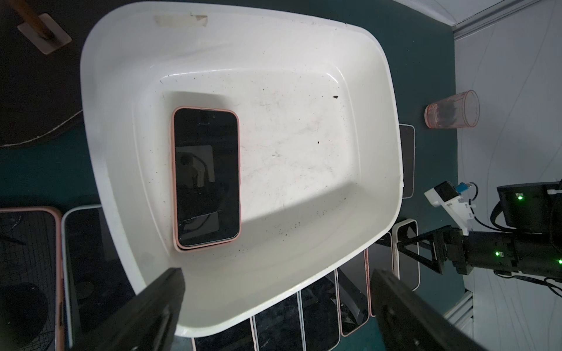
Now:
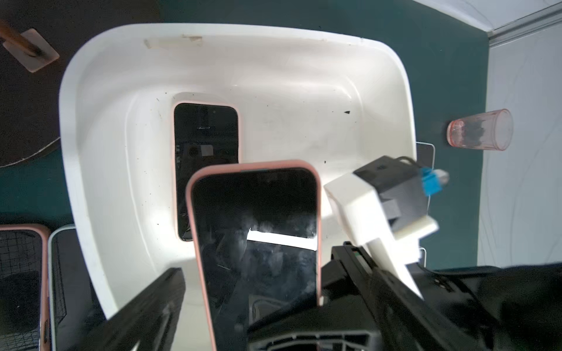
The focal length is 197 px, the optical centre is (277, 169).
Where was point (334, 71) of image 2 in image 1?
[322, 56]
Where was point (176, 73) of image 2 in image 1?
[179, 55]
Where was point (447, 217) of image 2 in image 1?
hidden
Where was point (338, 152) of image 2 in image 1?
[329, 133]
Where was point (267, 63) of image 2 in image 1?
[262, 47]
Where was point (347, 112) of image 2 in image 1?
[335, 97]
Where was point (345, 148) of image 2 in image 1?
[335, 130]
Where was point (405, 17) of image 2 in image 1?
[381, 12]
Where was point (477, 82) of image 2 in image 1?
[446, 70]
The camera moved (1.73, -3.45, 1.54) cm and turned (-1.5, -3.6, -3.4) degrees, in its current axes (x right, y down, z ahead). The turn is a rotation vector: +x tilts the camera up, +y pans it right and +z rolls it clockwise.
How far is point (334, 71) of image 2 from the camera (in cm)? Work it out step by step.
Match in image 1: (322, 56)
Lens distortion: small, but non-square pixels can throw off triangulation
Estimated depth ≈ 26.5 cm
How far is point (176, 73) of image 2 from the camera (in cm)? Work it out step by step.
Match in image 1: (179, 55)
Lens distortion: small, but non-square pixels can throw off triangulation
Estimated depth ≈ 19.6 cm
